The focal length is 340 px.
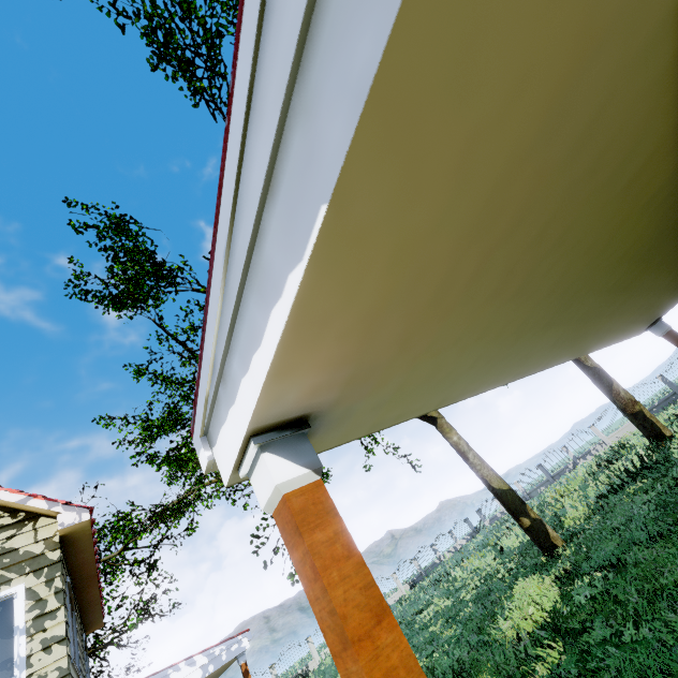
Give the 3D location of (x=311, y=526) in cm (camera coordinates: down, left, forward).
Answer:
(51, 8, 93)

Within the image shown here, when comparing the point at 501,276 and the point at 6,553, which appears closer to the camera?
the point at 501,276

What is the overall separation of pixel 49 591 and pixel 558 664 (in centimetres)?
870

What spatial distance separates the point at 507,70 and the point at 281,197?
0.46m

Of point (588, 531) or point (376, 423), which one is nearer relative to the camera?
point (376, 423)

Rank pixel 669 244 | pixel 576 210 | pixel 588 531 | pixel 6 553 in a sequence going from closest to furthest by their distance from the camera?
pixel 576 210 → pixel 669 244 → pixel 6 553 → pixel 588 531

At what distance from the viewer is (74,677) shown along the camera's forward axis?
6.00m

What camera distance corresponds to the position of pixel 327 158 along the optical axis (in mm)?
584

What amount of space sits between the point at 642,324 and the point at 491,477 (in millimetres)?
10763

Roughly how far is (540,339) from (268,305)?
1.83 meters

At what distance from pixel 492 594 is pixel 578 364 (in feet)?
37.4

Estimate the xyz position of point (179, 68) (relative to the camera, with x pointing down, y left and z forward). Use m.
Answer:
(-8.85, 5.22, 11.21)

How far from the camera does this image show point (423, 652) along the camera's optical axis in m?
11.4

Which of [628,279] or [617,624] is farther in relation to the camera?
[617,624]

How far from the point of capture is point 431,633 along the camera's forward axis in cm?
1272

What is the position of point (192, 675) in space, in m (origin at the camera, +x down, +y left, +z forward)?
(7.17, 3.13, 7.34)

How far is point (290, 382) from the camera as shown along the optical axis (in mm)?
933

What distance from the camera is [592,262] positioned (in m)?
1.55

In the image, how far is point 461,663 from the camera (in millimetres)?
8154

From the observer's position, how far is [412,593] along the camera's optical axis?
2704 centimetres

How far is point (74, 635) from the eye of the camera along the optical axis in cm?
741

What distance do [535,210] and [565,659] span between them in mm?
7740

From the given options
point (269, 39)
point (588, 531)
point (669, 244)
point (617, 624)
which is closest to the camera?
point (269, 39)
